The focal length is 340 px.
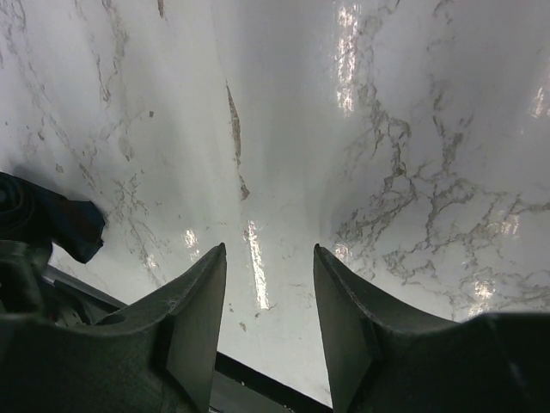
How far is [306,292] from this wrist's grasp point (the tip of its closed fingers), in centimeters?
4.4

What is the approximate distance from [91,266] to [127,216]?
0.382ft

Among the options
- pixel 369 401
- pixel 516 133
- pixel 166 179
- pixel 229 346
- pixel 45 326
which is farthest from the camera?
pixel 229 346

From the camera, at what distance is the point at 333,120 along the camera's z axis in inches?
4.94

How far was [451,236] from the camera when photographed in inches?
4.90

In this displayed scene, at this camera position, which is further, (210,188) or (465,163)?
(210,188)

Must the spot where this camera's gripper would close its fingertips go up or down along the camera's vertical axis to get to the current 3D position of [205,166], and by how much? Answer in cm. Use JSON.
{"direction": "up", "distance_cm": 4.2}

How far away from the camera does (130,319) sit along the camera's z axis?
0.238 feet

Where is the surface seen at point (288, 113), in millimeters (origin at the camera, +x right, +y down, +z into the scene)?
(6, -37, 133)

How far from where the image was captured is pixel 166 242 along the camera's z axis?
0.742 ft

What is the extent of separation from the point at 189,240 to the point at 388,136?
0.140 meters

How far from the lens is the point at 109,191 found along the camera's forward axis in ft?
0.758

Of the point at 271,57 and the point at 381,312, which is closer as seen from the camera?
the point at 381,312

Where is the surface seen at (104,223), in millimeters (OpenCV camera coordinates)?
(-130, 12, 256)

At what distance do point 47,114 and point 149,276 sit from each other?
136 millimetres

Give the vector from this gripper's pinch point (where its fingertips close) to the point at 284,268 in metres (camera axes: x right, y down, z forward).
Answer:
(0.008, 0.012, 0.031)

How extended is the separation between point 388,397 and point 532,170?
84mm

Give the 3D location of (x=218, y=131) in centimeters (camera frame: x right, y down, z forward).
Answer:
(-2.5, -3.5, 15.6)

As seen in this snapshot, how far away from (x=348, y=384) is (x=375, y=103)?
8.7cm

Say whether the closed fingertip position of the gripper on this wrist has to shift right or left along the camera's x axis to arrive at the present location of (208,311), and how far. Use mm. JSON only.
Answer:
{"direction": "left", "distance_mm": 19}

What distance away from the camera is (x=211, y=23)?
131 millimetres

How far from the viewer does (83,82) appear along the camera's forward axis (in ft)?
0.616

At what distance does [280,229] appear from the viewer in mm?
167

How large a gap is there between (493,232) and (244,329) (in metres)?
0.170

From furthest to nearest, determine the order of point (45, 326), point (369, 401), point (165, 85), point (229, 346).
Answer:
point (229, 346) > point (165, 85) > point (369, 401) > point (45, 326)

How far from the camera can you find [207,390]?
106 mm

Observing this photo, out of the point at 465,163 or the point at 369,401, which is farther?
the point at 465,163
